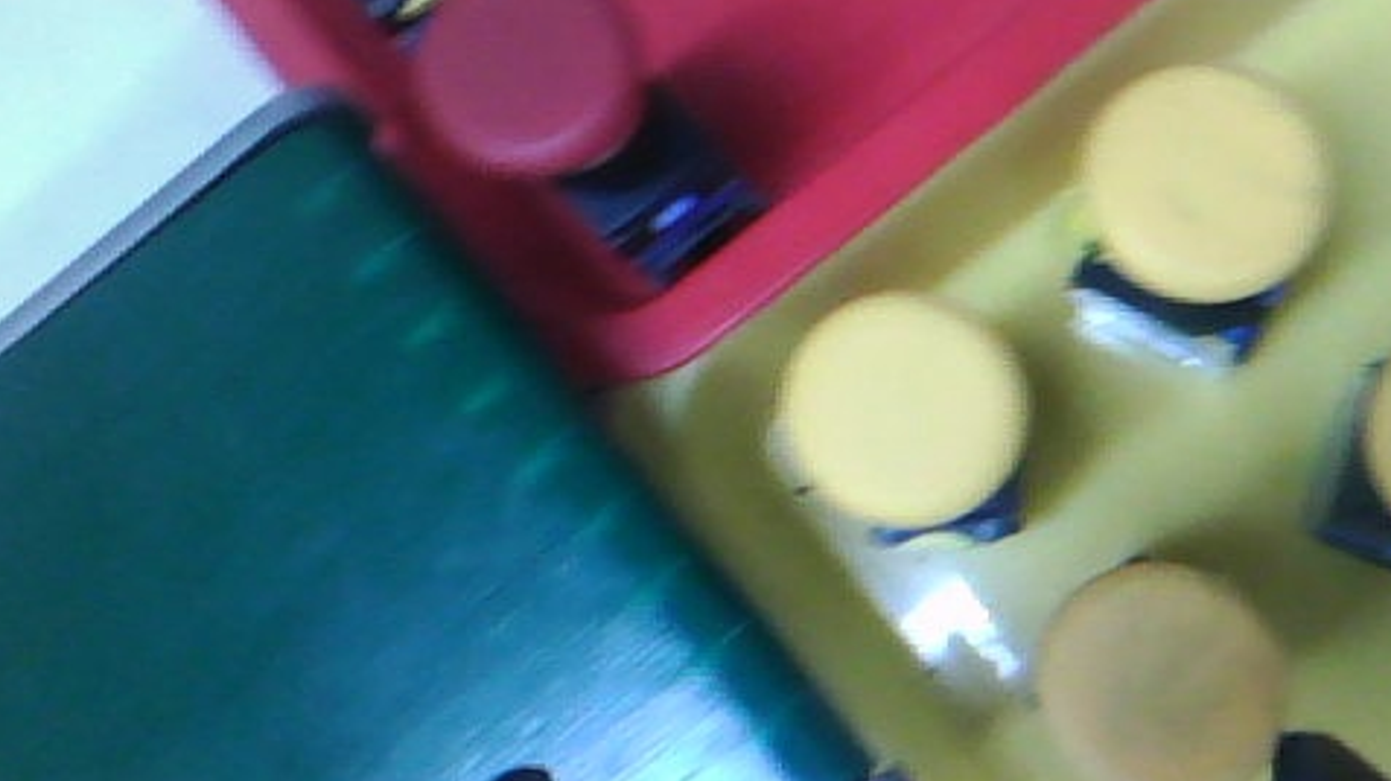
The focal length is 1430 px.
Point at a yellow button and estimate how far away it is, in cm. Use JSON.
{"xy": [1205, 164], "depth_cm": 22.5}
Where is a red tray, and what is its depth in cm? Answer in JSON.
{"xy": [855, 13], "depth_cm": 31.2}
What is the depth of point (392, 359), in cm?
24.3
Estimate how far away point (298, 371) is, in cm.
24.5
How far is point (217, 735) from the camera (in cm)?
24.1
